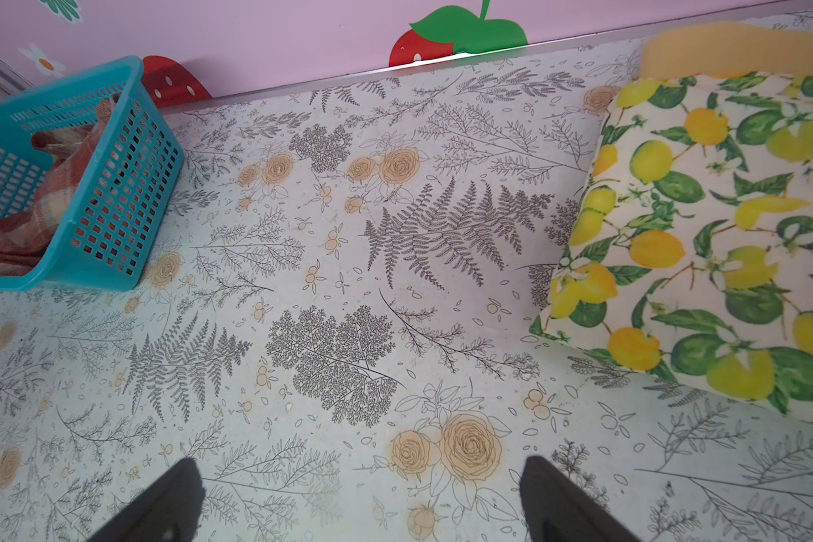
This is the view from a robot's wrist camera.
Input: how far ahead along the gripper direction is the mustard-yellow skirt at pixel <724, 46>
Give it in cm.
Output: Roughly 22.0 cm ahead of the tips.
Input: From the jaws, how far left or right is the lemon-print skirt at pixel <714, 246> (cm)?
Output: Looks like 19.2 cm to the right.
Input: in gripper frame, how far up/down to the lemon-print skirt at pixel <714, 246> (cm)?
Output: For the arm to point straight at the lemon-print skirt at pixel <714, 246>, its up/down shift in the gripper's own frame is 2.6 cm up.
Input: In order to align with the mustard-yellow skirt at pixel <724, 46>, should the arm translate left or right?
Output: The answer is right.
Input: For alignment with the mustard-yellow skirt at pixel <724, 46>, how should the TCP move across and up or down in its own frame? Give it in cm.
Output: The gripper should go 26.2 cm to the right and 12.6 cm up.
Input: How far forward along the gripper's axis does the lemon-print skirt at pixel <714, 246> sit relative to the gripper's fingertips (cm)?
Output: 10.5 cm along the approach axis.
